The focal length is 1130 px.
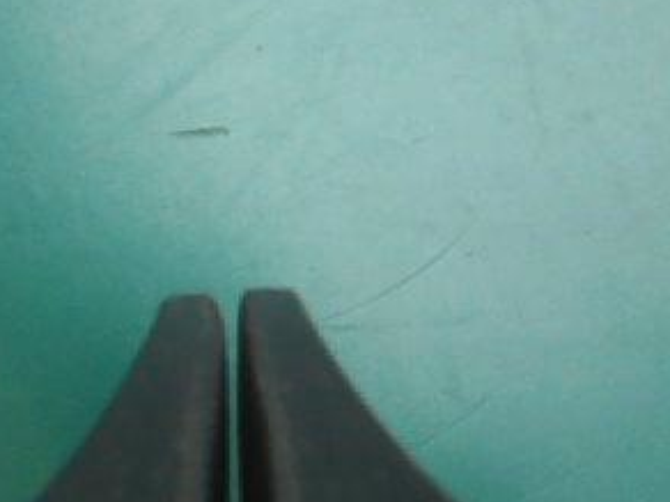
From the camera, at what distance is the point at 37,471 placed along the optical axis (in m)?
0.20

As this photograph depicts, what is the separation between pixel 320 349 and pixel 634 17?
0.13 meters

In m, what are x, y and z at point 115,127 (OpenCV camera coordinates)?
(-0.039, -0.022, 0.201)

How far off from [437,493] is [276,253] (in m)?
0.12

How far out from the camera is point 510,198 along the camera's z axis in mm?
211

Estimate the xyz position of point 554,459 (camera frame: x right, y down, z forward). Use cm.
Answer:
(3.7, 3.5, 21.1)

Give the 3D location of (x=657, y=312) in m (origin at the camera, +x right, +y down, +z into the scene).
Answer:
(0.057, 0.010, 0.214)

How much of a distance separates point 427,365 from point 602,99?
0.06m

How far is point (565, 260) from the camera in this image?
0.694ft

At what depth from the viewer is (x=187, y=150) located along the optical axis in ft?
0.67

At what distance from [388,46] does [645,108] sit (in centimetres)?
4.8

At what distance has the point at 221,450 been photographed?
99 mm

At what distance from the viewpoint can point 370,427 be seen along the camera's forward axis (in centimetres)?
9.3

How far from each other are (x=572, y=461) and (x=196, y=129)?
87mm

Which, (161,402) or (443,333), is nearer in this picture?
(161,402)

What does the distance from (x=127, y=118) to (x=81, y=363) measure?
0.144 feet

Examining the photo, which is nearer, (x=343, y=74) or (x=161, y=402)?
(x=161, y=402)

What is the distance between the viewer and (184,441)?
89 mm

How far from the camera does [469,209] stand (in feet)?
0.69

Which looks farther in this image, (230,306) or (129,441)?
(230,306)

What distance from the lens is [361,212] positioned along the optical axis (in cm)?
20.7
